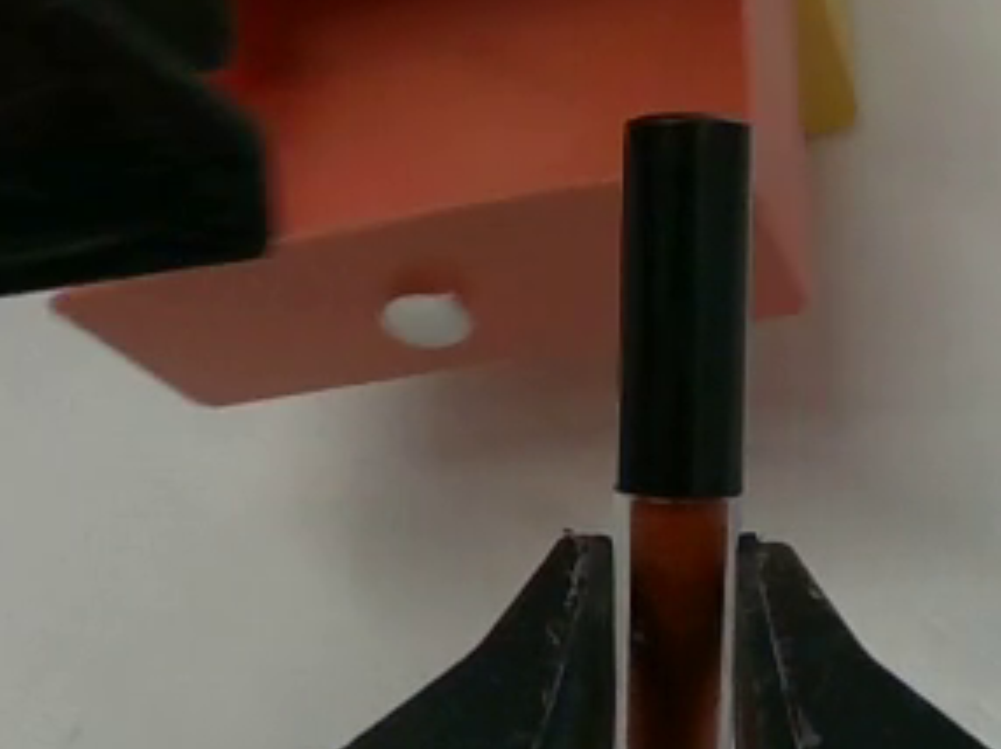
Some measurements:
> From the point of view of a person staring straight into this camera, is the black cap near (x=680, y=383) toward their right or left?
Left.
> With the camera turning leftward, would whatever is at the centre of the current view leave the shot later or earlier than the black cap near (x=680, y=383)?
Later.
